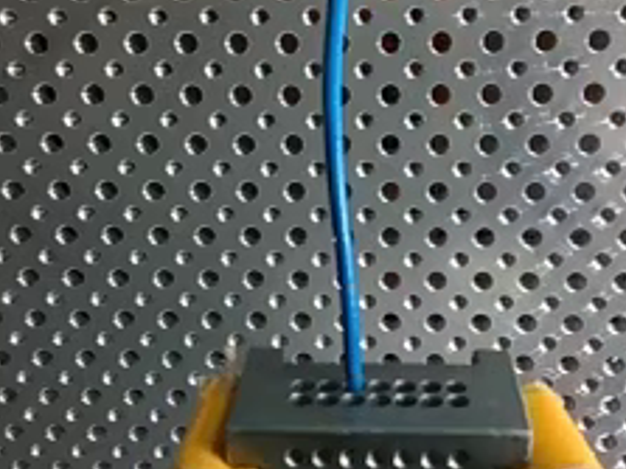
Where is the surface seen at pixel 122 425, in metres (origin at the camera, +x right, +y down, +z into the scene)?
(-0.091, 0.091, 0.405)

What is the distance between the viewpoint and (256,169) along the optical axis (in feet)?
1.170

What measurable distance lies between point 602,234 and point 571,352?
56 millimetres

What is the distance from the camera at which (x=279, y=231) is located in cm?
36.4

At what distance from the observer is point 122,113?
0.356m

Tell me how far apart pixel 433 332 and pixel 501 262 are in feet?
0.143

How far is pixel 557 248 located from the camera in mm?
353

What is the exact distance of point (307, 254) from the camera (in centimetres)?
36.6

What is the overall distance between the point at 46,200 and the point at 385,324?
156 mm

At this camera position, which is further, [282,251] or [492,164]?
[282,251]

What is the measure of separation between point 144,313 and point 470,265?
0.147 metres

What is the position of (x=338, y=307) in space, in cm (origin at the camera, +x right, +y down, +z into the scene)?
(1.1, 3.2, 37.4)

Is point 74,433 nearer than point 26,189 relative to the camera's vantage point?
No

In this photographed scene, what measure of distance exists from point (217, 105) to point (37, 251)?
0.347 feet

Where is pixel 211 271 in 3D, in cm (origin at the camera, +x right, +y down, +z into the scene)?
(-4.5, 1.6, 37.9)

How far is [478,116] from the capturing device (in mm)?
339

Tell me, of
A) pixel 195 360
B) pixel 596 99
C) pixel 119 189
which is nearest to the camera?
pixel 596 99

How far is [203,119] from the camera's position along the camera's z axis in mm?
352

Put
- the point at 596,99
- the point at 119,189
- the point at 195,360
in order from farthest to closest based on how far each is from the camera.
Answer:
the point at 195,360
the point at 119,189
the point at 596,99

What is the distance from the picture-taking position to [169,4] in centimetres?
33.9

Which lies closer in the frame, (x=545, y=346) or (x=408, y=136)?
(x=408, y=136)

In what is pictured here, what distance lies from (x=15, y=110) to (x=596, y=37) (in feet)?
0.772

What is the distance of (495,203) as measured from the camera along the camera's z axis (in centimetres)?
35.0
